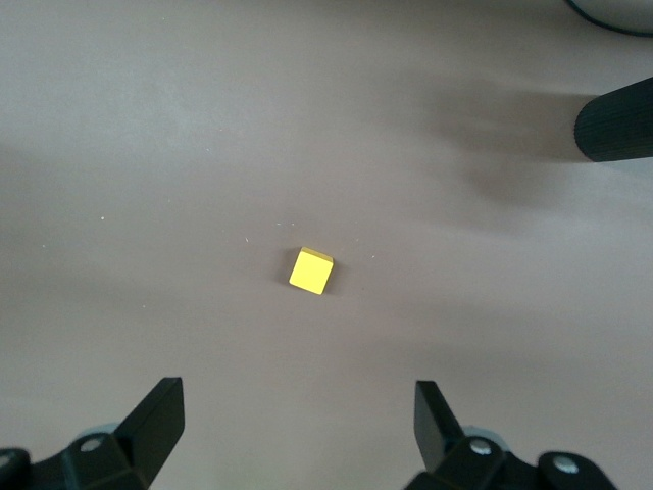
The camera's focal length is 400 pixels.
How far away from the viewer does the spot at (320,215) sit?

59.4 centimeters.

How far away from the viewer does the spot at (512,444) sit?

64.9 centimeters.

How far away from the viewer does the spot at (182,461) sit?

65.2 centimeters.

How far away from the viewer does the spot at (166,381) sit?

14.5 centimeters.

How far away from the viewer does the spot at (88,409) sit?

63.8 centimeters.

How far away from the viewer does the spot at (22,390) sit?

63.2 centimeters.

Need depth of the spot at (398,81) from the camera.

56.5 centimeters.

